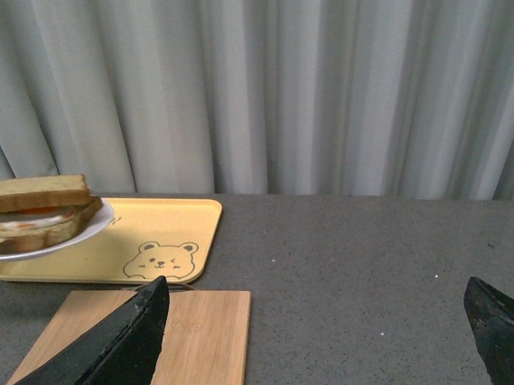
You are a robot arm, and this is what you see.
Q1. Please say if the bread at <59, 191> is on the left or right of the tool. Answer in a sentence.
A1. To grasp the bread at <59, 191>, the jaws have to slide left.

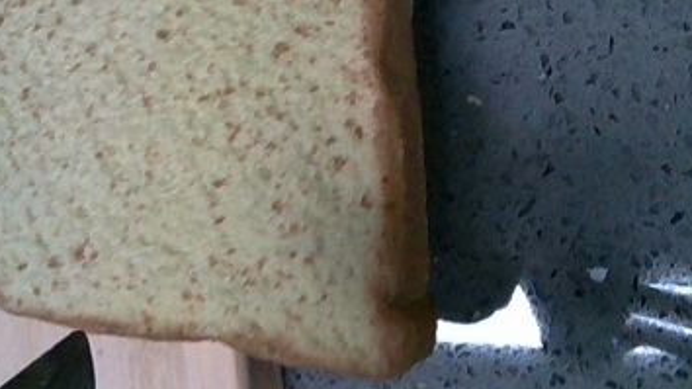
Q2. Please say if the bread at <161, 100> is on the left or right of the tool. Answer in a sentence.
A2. To grasp the bread at <161, 100>, the jaws have to slide left.

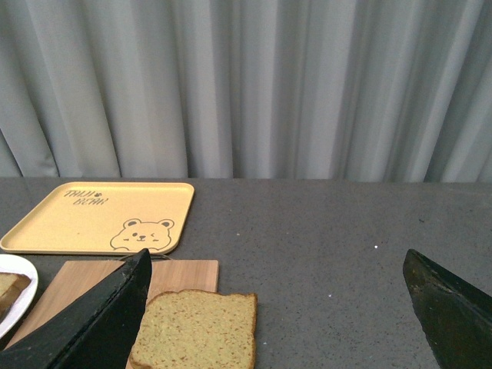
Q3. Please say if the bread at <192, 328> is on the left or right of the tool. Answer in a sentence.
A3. To grasp the bread at <192, 328>, the jaws have to slide left.

